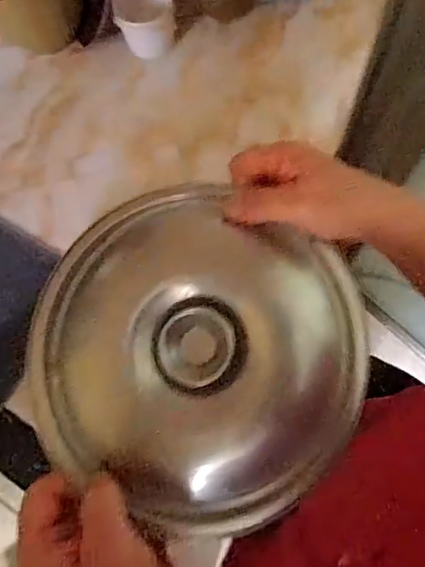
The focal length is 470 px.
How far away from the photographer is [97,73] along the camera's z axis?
1.664m

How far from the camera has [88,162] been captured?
173.7cm

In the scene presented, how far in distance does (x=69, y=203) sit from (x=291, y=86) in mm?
934

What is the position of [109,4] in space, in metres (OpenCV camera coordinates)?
(-0.360, -0.970, 1.550)

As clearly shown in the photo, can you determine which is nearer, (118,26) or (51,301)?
(51,301)

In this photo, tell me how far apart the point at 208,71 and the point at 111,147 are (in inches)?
18.00

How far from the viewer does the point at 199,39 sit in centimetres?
164.9

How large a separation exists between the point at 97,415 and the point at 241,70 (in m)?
1.610

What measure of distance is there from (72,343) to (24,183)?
1.542 m

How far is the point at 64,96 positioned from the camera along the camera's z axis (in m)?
1.682

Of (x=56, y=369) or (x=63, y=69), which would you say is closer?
(x=56, y=369)

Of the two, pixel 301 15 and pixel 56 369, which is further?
pixel 301 15

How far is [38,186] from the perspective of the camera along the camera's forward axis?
67.53 inches

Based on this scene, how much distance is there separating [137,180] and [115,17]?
1.901 ft

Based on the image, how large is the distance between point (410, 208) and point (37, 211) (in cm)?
160.8

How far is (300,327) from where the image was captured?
0.321 metres

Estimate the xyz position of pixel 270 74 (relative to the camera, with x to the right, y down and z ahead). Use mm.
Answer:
(216, -788, 1658)

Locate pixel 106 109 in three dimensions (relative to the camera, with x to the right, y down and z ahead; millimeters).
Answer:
(-389, -648, 1703)

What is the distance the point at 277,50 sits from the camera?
65.71 inches

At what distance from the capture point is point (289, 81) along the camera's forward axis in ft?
5.479

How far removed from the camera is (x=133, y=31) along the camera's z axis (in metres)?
1.600
